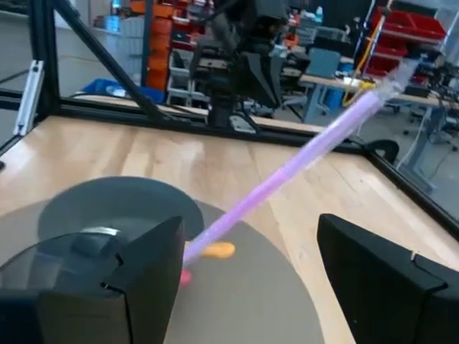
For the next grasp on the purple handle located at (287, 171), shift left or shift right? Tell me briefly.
Should be right.
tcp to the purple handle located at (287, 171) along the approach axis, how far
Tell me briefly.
Approx. 4.2 centimetres.
